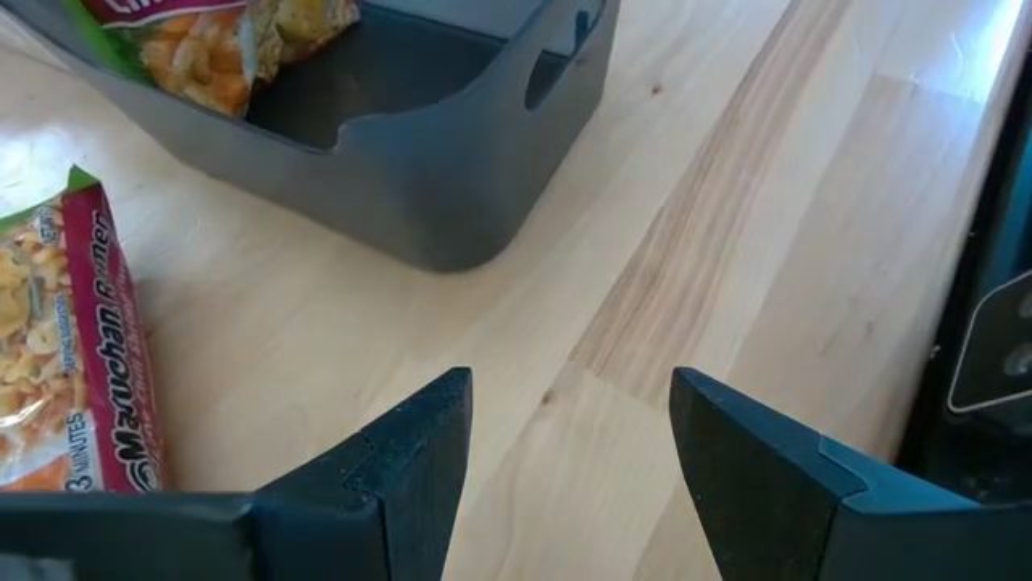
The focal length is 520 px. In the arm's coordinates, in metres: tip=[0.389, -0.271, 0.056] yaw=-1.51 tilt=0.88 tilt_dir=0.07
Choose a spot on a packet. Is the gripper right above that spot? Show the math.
Packet: at (210, 39)
Going straight down, the gripper lands at: (556, 459)
Offset right in the image ≈ -0.135 m
Offset up in the image ≈ 0.153 m
Image right, in the arm's axes = (cos(yaw), sin(yaw)) = (cos(-1.51), sin(-1.51)) = (0.061, -0.998)
Image up, in the arm's axes = (-sin(yaw), cos(yaw)) = (0.998, 0.061)
Move = offset right × image right + offset up × image up = -0.135 × (0.061, -0.998) + 0.153 × (0.998, 0.061) = (0.144, 0.144) m
Goal = tip + move = (0.389, -0.271) + (0.144, 0.144) = (0.533, -0.127) m
Distance to move = √(0.144² + 0.144²) = 0.204 m
Lined up (within 0.02 m)? 0.204 ≥ 0.02, so no
